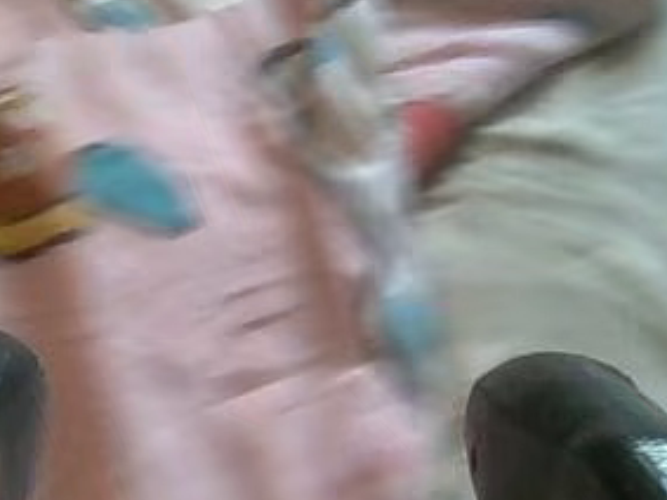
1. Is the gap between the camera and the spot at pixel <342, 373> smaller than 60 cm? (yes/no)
yes
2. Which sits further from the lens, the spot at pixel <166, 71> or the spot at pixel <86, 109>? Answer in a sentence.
In terms of distance to the camera, between the spot at pixel <86, 109> and the spot at pixel <166, 71> the larger belongs to the spot at pixel <166, 71>.
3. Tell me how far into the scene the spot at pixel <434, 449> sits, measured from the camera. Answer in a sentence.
Measured from the camera, the spot at pixel <434, 449> is 33.7 cm away.
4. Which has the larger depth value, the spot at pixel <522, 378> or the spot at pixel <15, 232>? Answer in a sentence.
Between the spot at pixel <522, 378> and the spot at pixel <15, 232>, the one lying at greater depth is the spot at pixel <15, 232>.
